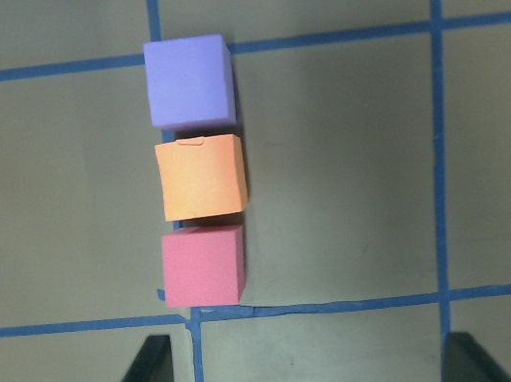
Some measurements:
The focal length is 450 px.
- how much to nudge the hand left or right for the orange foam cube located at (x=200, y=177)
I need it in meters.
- 0.074 meters to the left
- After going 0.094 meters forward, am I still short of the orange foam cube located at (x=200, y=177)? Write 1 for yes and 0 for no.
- 1
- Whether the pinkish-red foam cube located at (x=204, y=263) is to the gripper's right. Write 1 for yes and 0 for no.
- 0
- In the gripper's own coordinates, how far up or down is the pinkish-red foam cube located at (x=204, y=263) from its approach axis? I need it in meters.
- 0.030 meters down
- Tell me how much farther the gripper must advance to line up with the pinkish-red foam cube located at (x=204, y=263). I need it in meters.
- 0.198 meters
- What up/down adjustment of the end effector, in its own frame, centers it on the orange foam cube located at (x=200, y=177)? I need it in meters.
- 0.039 meters up
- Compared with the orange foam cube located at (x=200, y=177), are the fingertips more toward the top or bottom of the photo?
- bottom
